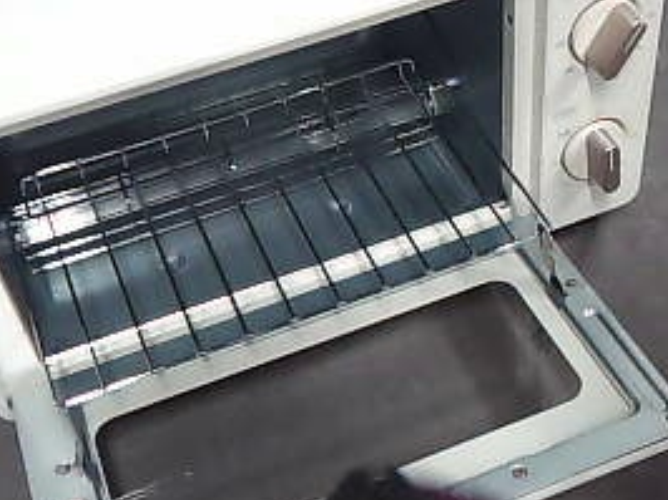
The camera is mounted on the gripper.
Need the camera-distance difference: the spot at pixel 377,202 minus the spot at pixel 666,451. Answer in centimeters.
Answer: ~8.4 cm
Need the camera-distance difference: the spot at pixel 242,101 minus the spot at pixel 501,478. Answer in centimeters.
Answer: ~19.4 cm
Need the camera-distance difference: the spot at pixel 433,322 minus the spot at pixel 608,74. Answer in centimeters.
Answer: ~8.3 cm
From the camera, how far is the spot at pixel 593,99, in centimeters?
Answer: ~56.6 cm
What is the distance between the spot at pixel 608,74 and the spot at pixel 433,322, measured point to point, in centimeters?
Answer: ~16.8 cm
